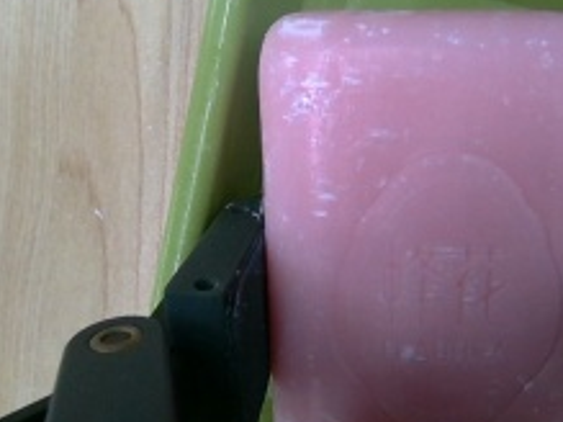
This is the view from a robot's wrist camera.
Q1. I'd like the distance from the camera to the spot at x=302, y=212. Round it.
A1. Roughly 7 centimetres.

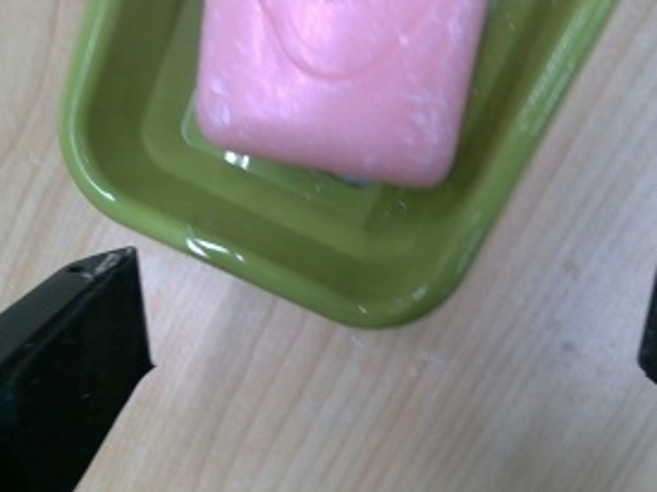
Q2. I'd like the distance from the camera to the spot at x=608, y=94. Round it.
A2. Roughly 13 centimetres.

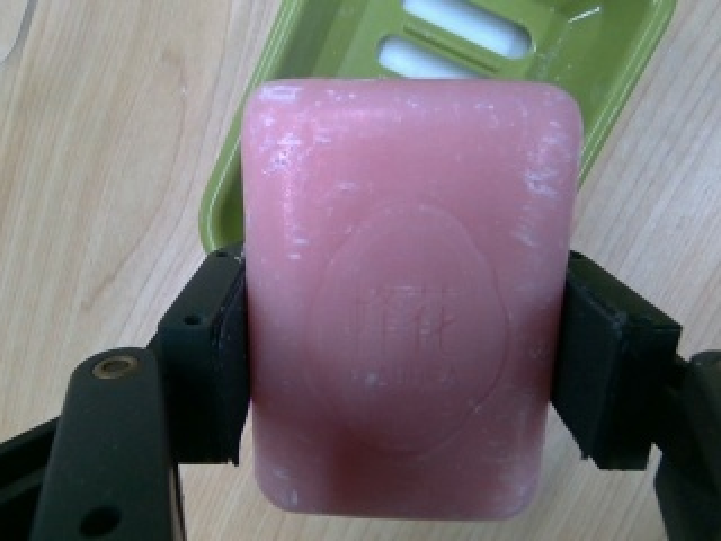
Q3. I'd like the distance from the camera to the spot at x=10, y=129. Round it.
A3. Roughly 17 centimetres.

